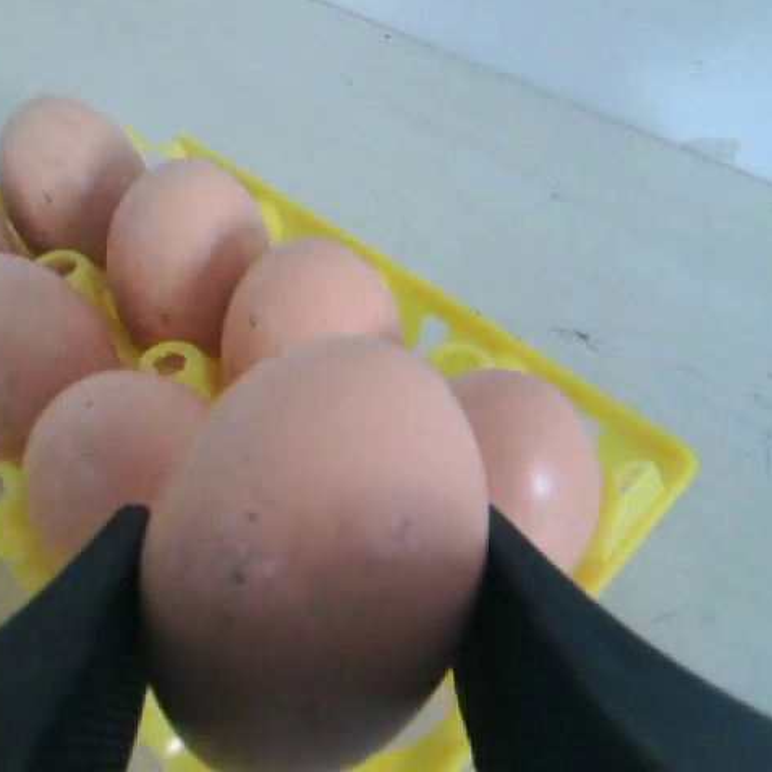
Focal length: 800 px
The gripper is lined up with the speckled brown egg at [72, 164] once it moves 6 cm left and 4 cm up.
